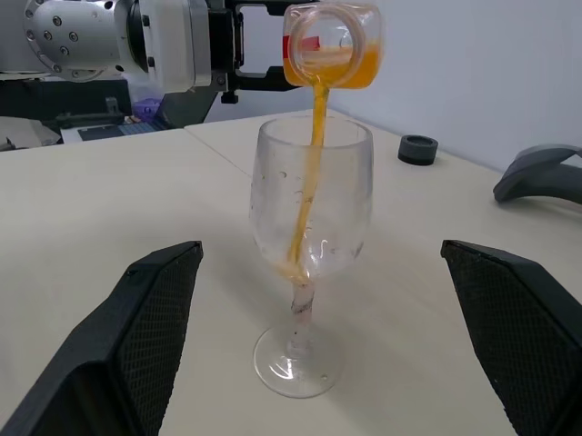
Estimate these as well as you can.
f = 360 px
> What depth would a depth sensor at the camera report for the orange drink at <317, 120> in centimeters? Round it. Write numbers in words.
eighteen centimetres
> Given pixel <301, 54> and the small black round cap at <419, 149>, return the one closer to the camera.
pixel <301, 54>
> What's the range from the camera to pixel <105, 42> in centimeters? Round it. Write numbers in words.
twenty-three centimetres
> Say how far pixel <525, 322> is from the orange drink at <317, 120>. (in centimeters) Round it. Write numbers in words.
fourteen centimetres
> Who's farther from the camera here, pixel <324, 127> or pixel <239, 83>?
pixel <239, 83>
